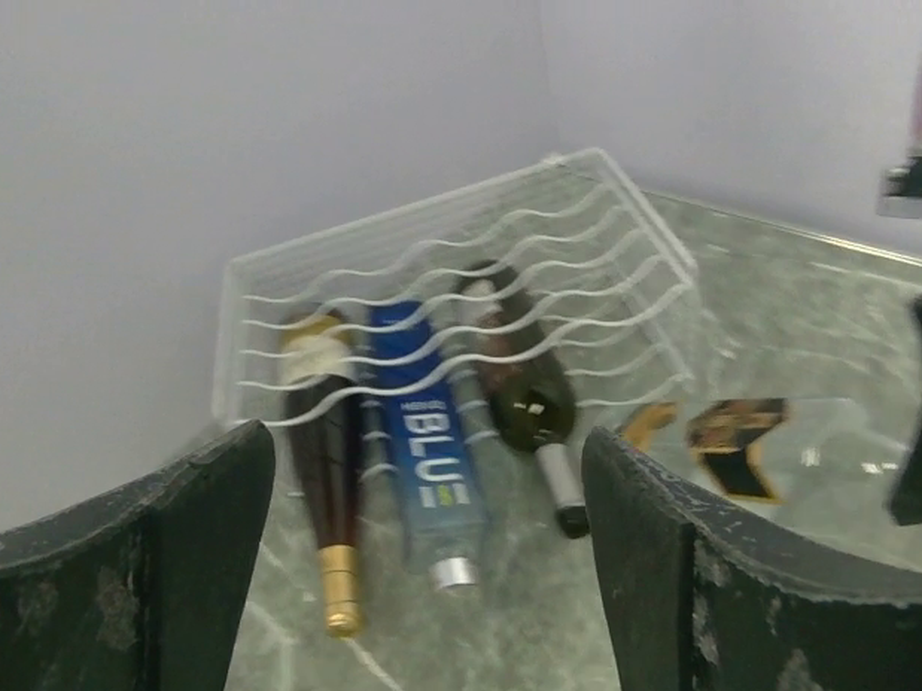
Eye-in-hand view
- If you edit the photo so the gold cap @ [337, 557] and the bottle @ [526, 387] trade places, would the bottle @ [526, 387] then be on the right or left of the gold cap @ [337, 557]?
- Left
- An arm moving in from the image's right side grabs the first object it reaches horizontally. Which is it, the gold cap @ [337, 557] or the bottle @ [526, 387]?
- The bottle
